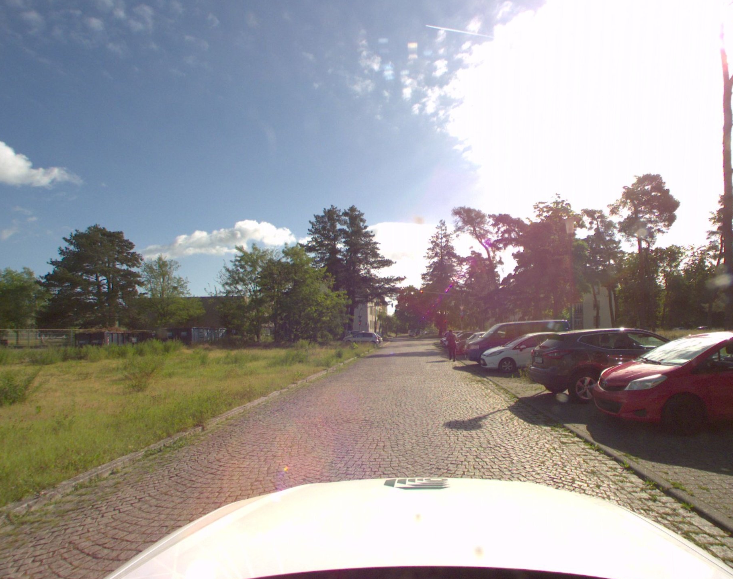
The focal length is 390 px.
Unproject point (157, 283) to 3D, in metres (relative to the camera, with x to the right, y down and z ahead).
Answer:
(-32.82, -0.53, 67.09)

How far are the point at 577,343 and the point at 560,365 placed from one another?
0.60 meters

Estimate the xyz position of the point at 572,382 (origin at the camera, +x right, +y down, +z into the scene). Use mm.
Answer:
(4415, 1941, 7698)

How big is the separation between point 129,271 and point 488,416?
77.6 m

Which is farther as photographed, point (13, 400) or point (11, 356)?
point (11, 356)

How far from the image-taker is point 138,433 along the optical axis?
19.5 feet

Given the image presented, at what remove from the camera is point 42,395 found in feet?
34.9

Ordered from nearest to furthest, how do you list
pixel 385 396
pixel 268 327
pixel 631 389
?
pixel 631 389 → pixel 385 396 → pixel 268 327

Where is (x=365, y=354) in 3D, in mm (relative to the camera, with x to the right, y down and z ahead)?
(39, 4458, 26579)

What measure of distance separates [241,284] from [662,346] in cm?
3743

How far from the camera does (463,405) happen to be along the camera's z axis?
750 cm

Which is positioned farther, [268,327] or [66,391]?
[268,327]

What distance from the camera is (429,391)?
930cm

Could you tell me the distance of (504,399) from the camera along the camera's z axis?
8.54 metres

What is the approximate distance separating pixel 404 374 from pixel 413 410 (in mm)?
6429

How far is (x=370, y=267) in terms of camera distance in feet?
200

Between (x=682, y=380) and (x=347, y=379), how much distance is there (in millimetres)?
9403

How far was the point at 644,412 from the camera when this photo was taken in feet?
17.0

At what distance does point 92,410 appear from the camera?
27.0 ft

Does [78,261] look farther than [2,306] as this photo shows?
No

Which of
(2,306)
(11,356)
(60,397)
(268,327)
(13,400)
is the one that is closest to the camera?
(13,400)

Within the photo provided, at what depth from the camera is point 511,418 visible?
6.46 metres

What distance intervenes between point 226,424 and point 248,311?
32331mm
